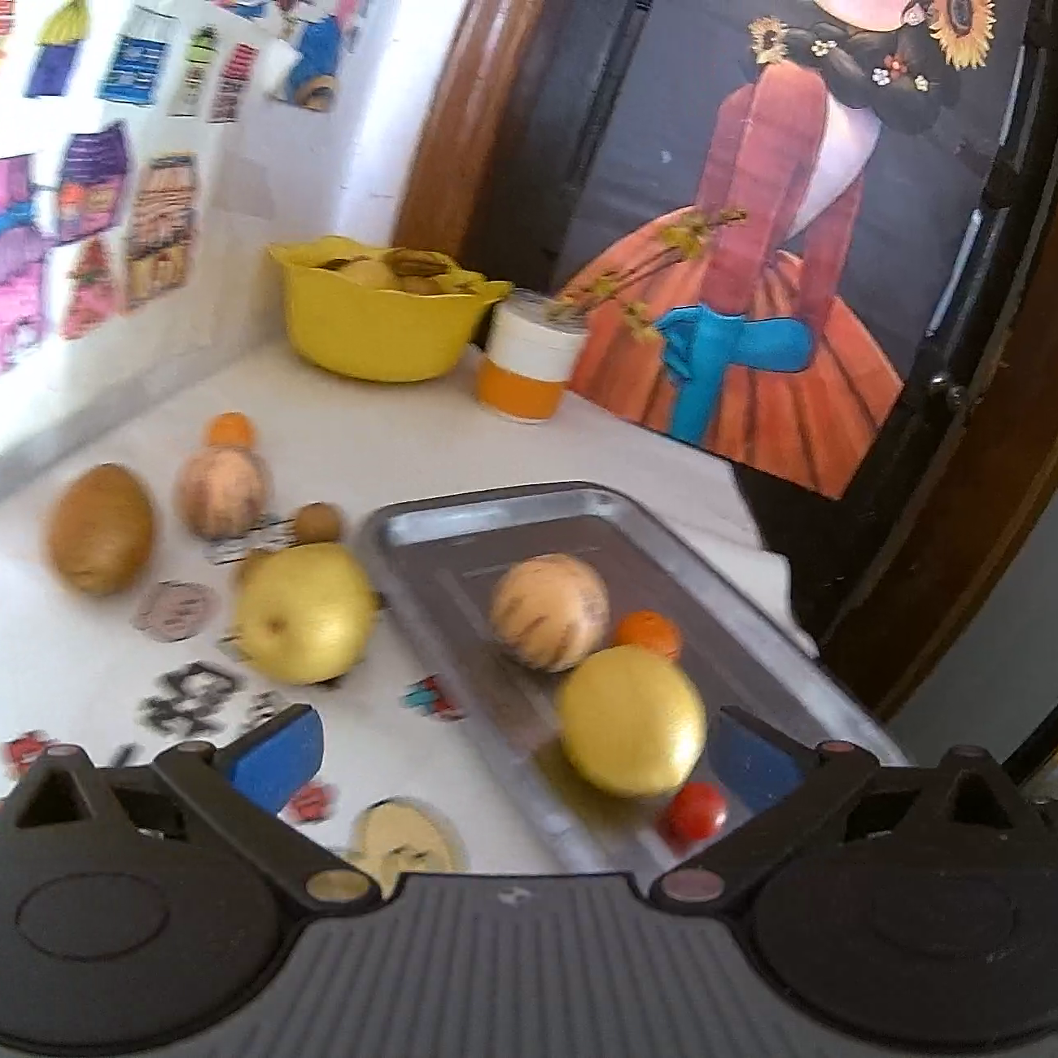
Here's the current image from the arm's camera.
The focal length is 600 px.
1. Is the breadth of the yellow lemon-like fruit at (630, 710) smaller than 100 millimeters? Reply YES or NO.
YES
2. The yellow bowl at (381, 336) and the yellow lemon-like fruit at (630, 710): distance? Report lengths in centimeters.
36.2 centimeters
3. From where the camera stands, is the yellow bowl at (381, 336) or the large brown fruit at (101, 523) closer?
the large brown fruit
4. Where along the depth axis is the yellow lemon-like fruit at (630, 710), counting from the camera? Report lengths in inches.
8.5 inches
